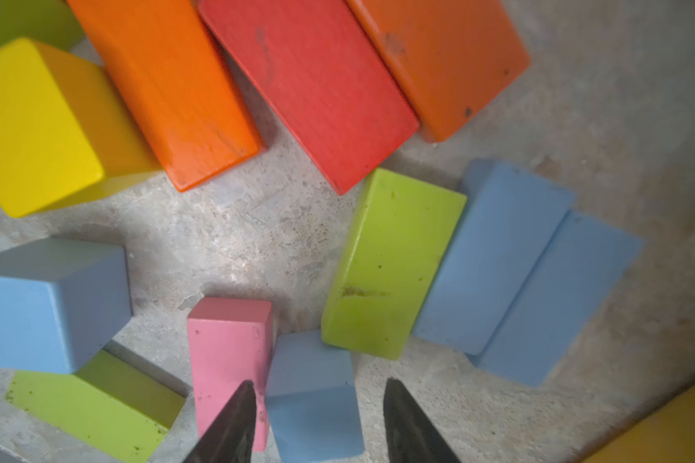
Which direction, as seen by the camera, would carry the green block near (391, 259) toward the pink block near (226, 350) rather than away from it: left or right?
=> Left
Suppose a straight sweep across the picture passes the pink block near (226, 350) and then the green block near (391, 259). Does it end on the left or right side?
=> Right
